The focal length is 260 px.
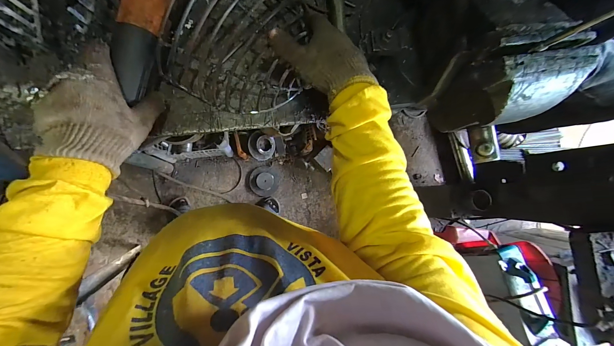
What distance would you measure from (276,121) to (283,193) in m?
0.897

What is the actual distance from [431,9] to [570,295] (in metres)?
1.210

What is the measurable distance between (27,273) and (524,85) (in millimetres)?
510

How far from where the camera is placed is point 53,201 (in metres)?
0.242

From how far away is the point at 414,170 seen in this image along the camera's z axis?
143.9 cm

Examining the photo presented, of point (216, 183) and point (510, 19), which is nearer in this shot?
point (510, 19)

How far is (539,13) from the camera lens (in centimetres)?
29.0

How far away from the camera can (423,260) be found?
10.48 inches

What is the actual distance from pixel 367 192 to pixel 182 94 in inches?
12.60

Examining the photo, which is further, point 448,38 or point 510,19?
point 448,38

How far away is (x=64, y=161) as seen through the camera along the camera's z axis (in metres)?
0.251

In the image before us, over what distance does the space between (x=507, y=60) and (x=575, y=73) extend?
8.5 centimetres

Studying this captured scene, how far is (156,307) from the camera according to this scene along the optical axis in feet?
0.688

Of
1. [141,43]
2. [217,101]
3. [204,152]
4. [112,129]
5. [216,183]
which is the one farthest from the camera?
[216,183]

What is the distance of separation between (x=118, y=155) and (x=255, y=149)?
34.54 inches

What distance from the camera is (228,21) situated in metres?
0.426

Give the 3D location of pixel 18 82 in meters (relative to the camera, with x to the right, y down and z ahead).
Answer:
(-0.402, -0.126, 0.360)

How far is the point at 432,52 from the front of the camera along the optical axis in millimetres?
384

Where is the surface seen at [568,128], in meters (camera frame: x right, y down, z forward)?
(1.576, -0.268, 1.556)

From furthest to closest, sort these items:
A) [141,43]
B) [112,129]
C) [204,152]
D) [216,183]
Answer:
1. [216,183]
2. [204,152]
3. [141,43]
4. [112,129]

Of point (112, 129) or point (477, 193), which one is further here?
point (477, 193)

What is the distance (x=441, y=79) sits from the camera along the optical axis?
0.371 meters

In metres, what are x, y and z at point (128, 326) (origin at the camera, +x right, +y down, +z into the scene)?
(-0.129, 0.110, 0.186)
